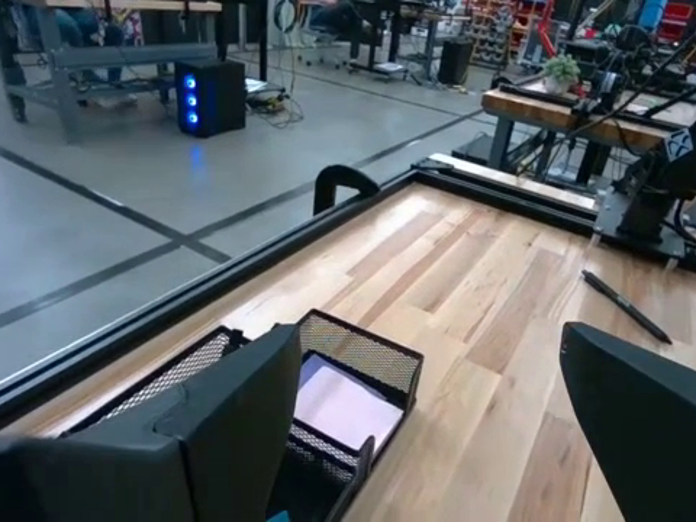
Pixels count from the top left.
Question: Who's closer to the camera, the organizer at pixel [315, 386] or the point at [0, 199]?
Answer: The organizer at pixel [315, 386] is nearer the lens.

